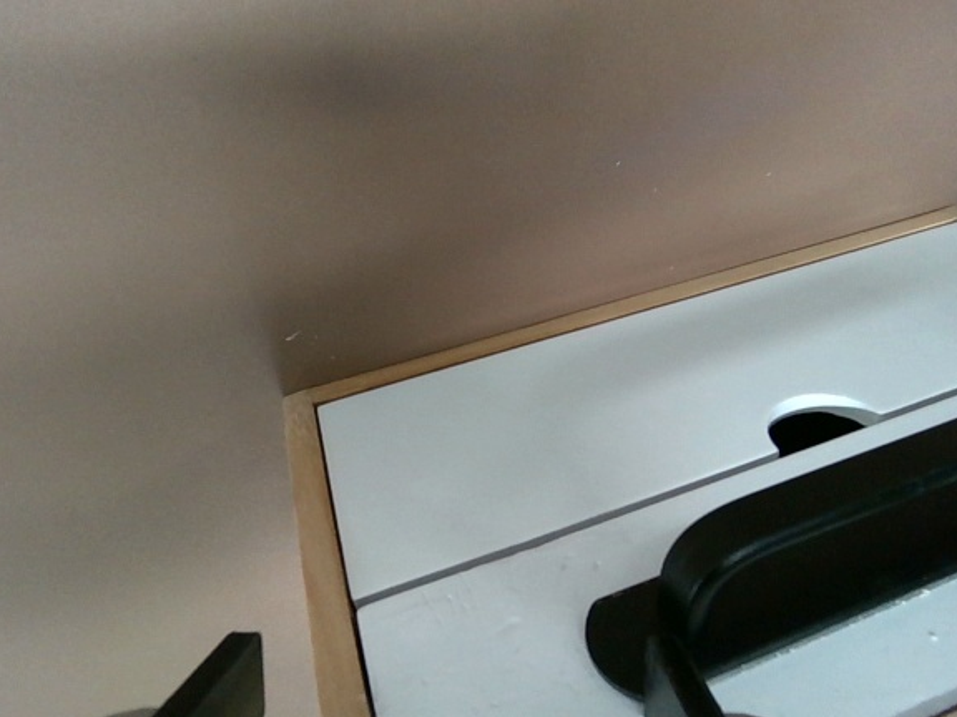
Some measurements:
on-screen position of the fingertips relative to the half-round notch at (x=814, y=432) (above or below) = below
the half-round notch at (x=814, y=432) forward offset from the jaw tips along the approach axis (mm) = 61
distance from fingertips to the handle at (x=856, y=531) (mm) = 103
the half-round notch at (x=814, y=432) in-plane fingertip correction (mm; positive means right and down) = (120, -48)
